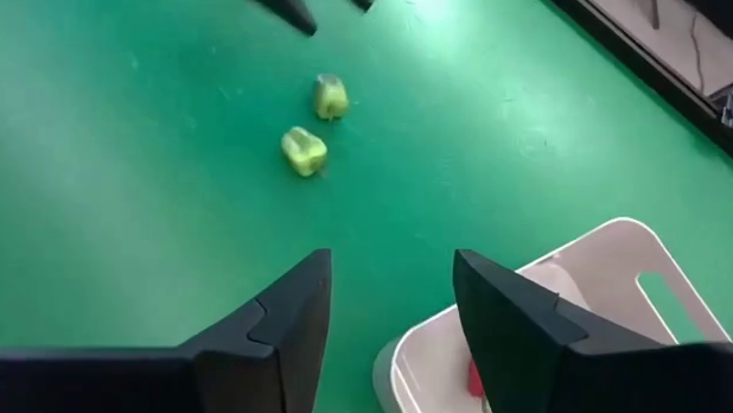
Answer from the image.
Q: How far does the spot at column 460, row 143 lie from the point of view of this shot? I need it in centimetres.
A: 35 cm
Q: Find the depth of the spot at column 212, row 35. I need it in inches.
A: 13 in
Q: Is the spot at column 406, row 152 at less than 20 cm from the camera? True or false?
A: false
